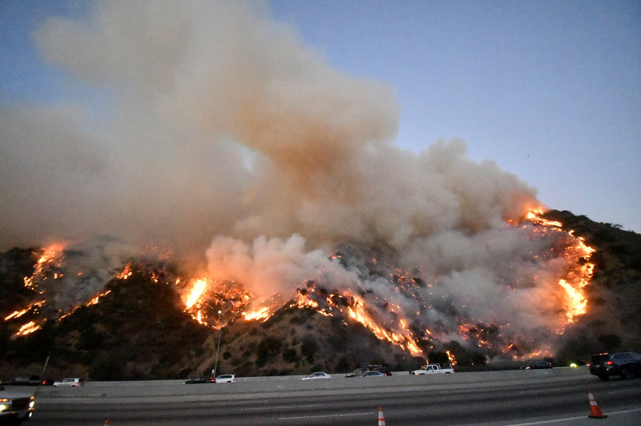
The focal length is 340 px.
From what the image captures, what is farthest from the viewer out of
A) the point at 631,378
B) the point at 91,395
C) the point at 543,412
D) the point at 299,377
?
the point at 299,377

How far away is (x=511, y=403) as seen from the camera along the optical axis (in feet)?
50.9

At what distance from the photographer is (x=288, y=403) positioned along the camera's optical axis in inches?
801

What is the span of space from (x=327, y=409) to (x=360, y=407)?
1.78m

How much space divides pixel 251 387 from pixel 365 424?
18955 millimetres

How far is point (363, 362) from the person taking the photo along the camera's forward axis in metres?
79.7

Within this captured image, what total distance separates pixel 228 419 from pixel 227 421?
685mm

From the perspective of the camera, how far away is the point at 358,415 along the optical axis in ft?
45.1

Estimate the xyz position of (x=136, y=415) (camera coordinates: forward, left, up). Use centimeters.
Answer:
(1645, 897, -985)

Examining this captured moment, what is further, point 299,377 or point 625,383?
point 299,377

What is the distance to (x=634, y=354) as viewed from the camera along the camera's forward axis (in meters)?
23.7

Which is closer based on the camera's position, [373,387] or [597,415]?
[597,415]

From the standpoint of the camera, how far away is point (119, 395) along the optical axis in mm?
26703

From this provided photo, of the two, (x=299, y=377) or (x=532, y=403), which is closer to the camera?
(x=532, y=403)

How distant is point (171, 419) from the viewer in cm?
1493

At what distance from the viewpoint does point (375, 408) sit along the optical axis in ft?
51.5

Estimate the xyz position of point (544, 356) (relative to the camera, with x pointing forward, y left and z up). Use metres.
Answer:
(78.50, -52.15, -33.40)

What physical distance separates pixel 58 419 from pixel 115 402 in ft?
31.0

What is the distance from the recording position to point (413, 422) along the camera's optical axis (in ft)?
38.7

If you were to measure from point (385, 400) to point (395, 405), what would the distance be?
2.75 metres

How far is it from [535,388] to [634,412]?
13617mm

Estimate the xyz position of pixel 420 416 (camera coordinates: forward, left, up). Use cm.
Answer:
(1291, -382, -780)

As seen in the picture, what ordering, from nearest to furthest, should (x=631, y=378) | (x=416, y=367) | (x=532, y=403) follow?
(x=532, y=403) → (x=631, y=378) → (x=416, y=367)
